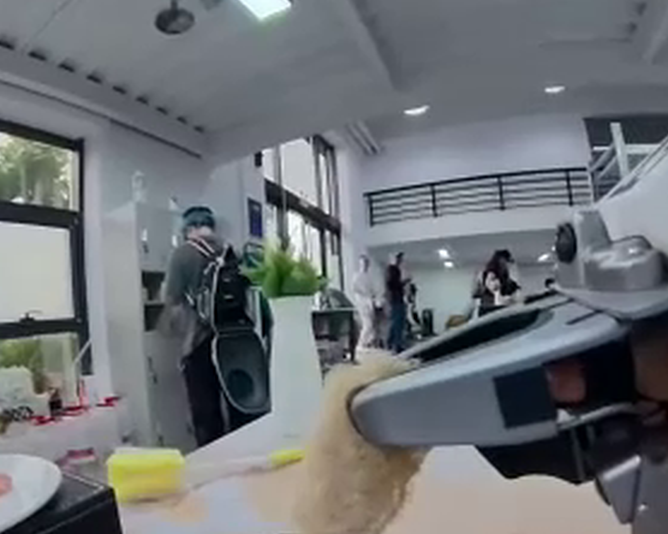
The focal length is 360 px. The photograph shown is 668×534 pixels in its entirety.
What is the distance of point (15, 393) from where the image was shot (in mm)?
1665

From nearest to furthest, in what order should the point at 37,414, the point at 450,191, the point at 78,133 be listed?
the point at 37,414 < the point at 78,133 < the point at 450,191

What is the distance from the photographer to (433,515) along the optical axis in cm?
29.9

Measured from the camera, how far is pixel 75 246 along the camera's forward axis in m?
2.46

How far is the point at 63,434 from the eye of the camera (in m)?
1.66

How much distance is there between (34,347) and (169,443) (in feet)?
4.06

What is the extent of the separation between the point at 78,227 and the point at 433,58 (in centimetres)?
311.3

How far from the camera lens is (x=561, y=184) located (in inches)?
204.93

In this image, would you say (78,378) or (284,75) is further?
(284,75)

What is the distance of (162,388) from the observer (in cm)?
222.9

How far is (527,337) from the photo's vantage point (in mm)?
123

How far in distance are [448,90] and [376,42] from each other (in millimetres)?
717

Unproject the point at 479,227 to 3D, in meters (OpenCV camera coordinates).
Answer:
(2.184, -0.643, 5.517)

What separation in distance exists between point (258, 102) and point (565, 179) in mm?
4545

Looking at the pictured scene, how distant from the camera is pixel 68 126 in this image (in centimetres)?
241.1

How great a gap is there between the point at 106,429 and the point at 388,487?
8.443 feet

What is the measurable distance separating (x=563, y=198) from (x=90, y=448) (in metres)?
6.41

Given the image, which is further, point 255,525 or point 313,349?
point 313,349

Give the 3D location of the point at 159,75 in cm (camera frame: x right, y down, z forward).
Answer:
(-129.1, -157.0, 261.3)

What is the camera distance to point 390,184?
6.09m

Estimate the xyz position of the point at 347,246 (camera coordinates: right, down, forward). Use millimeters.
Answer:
(221, -345, 6170)

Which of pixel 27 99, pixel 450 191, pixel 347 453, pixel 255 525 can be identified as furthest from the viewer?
pixel 450 191
